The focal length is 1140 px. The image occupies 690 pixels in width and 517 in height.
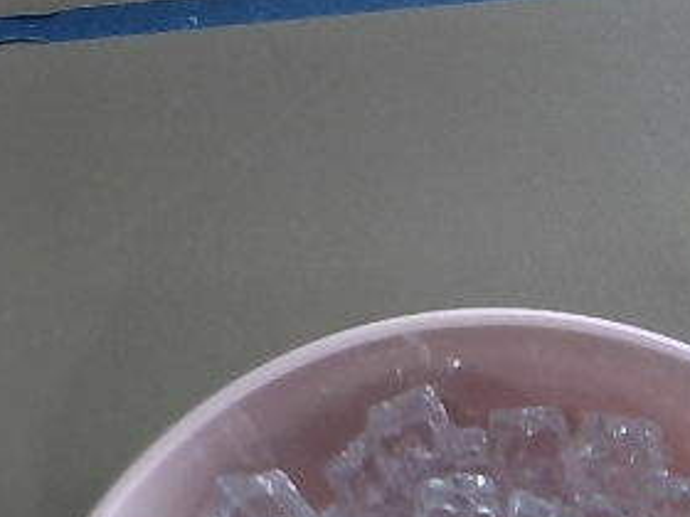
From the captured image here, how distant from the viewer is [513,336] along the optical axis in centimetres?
24.3

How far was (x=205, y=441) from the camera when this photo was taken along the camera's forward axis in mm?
247

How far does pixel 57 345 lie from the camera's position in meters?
0.334

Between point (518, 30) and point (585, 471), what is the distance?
127 mm

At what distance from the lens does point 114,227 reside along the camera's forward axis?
13.21 inches

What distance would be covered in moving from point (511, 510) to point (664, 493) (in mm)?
37

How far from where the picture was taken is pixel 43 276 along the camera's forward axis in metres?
0.335

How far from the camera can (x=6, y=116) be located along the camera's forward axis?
0.337 meters

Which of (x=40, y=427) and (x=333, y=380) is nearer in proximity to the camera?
(x=333, y=380)

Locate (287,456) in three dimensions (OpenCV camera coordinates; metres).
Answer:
(-0.015, 0.049, 0.291)

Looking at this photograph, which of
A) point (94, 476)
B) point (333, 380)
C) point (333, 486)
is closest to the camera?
point (333, 380)

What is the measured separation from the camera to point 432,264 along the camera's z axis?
335 millimetres

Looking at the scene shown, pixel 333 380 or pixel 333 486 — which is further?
pixel 333 486

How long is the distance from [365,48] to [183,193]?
0.070 metres

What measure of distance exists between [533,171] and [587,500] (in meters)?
0.095

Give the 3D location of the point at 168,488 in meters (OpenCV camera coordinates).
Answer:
(-0.039, 0.051, 0.255)

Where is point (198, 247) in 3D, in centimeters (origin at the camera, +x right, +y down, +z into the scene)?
(-4.3, -0.3, 33.5)

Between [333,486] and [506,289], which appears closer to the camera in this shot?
[333,486]

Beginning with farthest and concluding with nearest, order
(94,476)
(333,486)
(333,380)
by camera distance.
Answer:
(94,476), (333,486), (333,380)

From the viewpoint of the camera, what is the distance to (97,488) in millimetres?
333

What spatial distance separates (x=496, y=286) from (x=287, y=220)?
0.063 meters

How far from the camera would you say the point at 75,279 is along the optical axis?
0.335m

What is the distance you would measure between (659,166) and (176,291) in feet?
0.474
